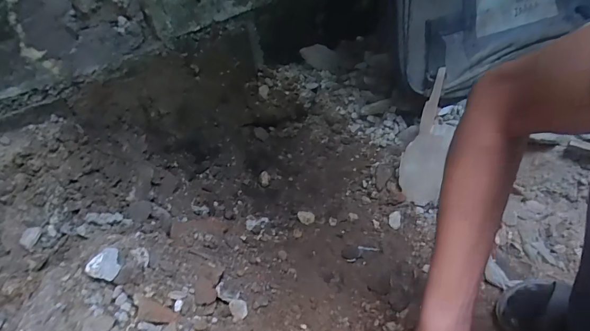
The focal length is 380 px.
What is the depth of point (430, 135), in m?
0.751
